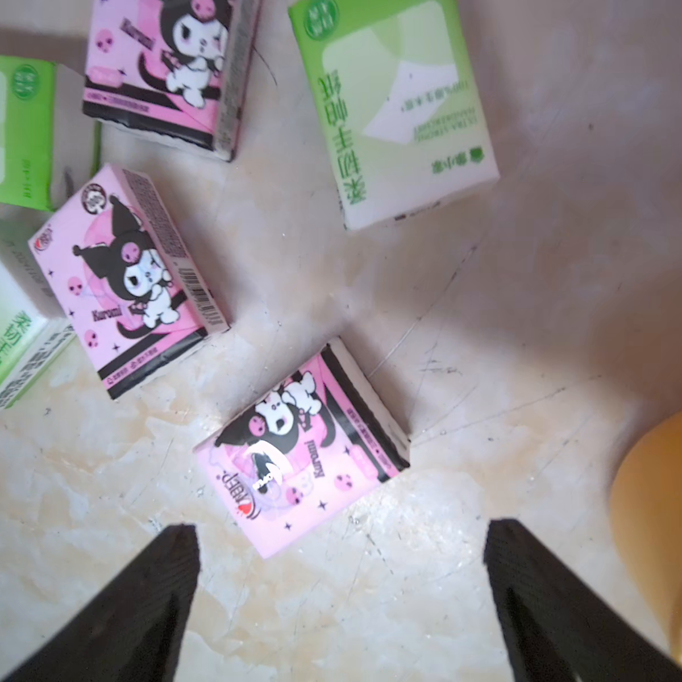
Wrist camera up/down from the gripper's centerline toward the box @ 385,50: Up.
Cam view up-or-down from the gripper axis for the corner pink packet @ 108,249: Up.
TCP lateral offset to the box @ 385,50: 1.5 centimetres right.
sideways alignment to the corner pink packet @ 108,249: 9.0 centimetres left.
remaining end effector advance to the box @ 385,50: 8.5 centimetres.
